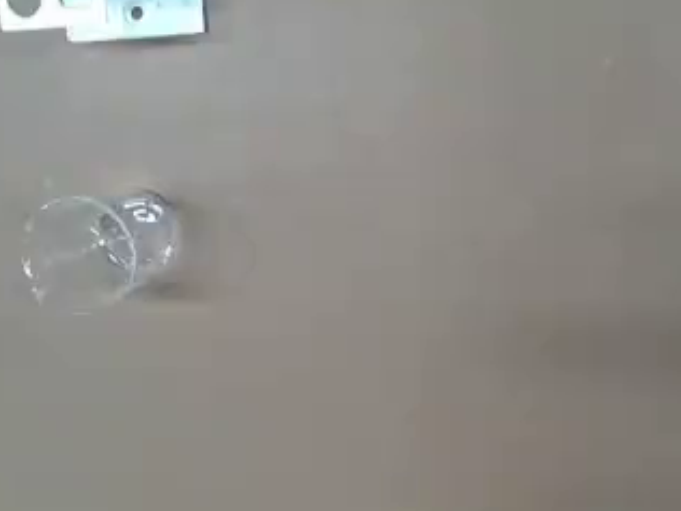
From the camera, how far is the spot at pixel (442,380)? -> 61.5cm.
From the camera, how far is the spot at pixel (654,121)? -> 56.2cm.
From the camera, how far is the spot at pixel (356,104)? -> 59.5cm.
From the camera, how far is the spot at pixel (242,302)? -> 63.2cm.
